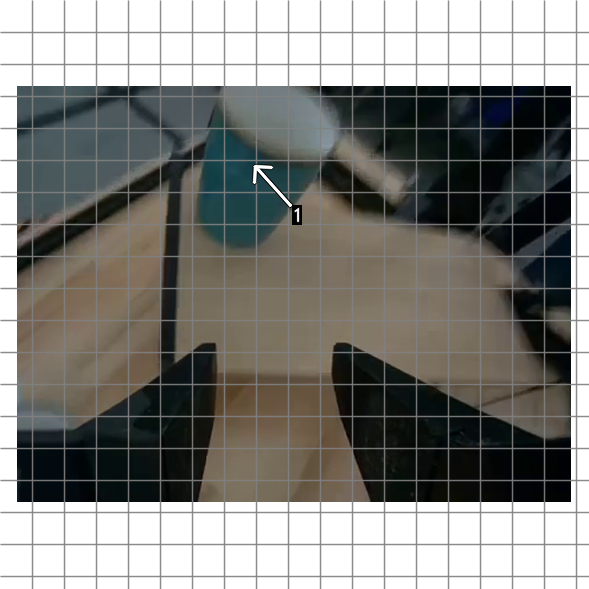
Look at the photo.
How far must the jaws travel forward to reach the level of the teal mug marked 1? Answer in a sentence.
The forward distance from the fingertips along the gripper's pointing direction to the teal mug marked 1 is 6.9 inches.
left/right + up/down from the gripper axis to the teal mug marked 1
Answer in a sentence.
For the TCP to aim directly at the teal mug marked 1, the required in-plane correction is 0.2 inches to the left and 2.1 inches up.
